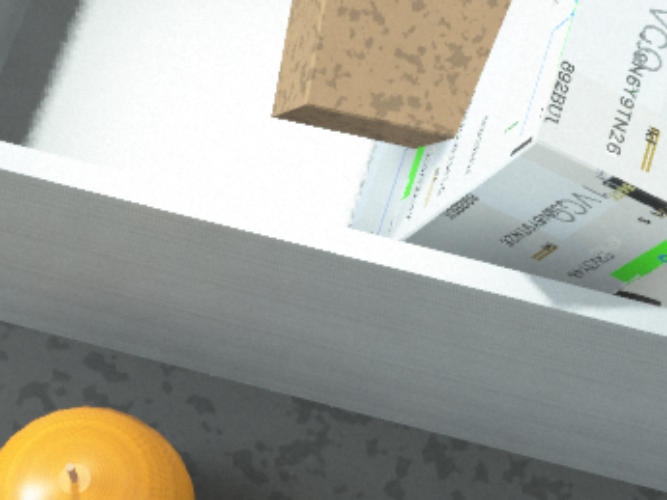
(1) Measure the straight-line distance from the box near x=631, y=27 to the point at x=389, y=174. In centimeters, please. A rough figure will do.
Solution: 13
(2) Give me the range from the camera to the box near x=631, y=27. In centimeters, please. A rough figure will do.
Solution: 77
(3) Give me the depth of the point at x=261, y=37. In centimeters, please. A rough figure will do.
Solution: 96
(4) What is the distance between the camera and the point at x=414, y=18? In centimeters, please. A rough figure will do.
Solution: 82
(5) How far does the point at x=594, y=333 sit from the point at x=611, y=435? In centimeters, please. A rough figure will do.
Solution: 7
